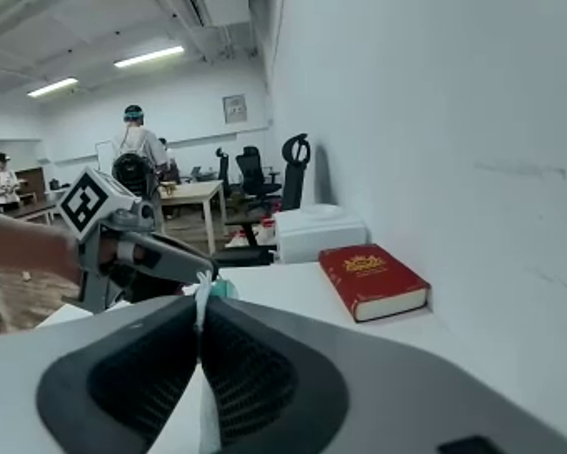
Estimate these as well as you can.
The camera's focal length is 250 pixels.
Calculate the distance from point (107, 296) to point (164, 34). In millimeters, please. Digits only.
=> 4732
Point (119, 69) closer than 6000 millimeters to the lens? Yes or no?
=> Yes.
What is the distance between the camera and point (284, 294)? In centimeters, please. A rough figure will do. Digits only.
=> 68
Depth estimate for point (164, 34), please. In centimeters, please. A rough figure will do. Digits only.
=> 312
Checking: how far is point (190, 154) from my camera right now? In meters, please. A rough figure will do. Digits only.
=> 4.86
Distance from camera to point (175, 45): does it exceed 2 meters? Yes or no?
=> Yes.
